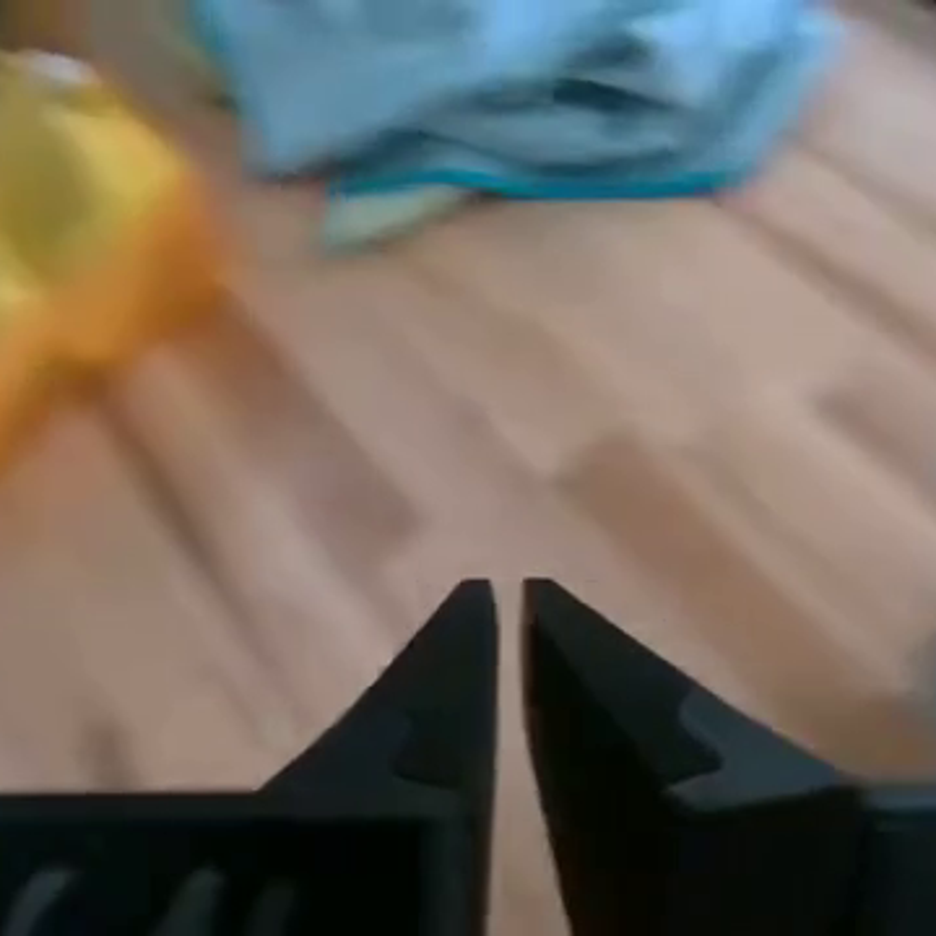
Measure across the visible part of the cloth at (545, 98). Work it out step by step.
Physical size: about 27.2 cm
Opposite edges: (235, 98), (804, 98)
Size in pixels = 804 - 235 = 569 px
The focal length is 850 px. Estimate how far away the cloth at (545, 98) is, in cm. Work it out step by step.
Depth = focal length * physical size / size in pixels = 850 * 27.2 / 569 = 40.6 cm
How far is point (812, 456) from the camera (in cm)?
31.4
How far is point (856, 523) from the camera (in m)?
0.30
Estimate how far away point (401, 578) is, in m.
0.33
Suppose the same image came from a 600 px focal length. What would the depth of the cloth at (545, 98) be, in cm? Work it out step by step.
Depth = focal length * physical size / size in pixels = 600 * 27.2 / 569 = 28.7 cm
